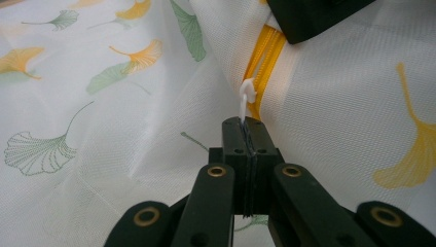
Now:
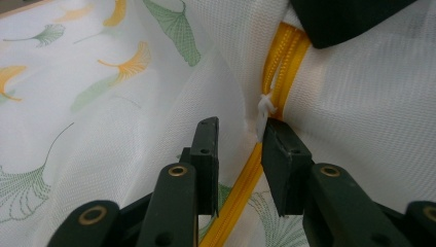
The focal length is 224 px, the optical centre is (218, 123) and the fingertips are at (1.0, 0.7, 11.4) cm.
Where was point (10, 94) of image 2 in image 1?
[31, 73]
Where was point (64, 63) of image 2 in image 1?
[79, 47]
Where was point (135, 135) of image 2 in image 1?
[145, 116]
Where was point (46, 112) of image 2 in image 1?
[65, 90]
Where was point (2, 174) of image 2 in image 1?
[31, 138]
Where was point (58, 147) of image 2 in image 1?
[77, 120]
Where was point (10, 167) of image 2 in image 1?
[37, 133]
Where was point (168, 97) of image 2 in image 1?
[175, 87]
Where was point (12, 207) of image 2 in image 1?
[44, 163]
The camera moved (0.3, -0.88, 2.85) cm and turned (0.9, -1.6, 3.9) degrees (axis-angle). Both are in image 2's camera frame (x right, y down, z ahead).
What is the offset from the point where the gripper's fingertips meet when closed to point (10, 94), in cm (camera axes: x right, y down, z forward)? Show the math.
Match in image 1: (31, 73)
Lens distortion: small
Corrected for the turn = (31, 73) rotated by (-0.9, 1.6, -3.9) degrees = (39, 90)
Disparity in x = 39 - 10 = 29 px
Pixels from centre = 39 - 218 = -179 px
Depth = (focal length · move right - pixels from centre · move ahead) / disparity = (224 · 0.3 - (-179) · 2.85) / 29 = (67.2 - (-510.15)) / 29 = 577.35 / 29 = 19.9 cm
Right of the camera ≈ -18.6 cm
Down from the camera ≈ -2.7 cm
Offset = (right, down, depth) - fingertips = (-18.6, -2.7, 19.9) - (1.0, 0.7, 11.4) = (-19.6, -3.4, 8.5) cm
Is that point where the fingertips would close? no
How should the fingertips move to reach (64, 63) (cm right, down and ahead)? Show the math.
Match in image 1: (79, 47)
Lens distortion: small
Corrected for the turn = (79, 47) rotated by (-0.9, 1.6, -3.9) degrees = (84, 61)
Disparity in x = 84 - 64 = 20 px
Pixels from centre = 84 - 218 = -134 px
Depth = (focal length · move right - pixels from centre · move ahead) / disparity = (224 · 0.3 - (-134) · 2.85) / 20 = (67.2 - (-381.9)) / 20 = 449.1 / 20 = 22.5 cm
Right of the camera ≈ -15.7 cm
Down from the camera ≈ -6.1 cm
Offset = (right, down, depth) - fingertips = (-15.7, -6.1, 22.5) - (1.0, 0.7, 11.4) = (-16.7, -6.8, 11.1) cm
Is that point where the fingertips would close? no
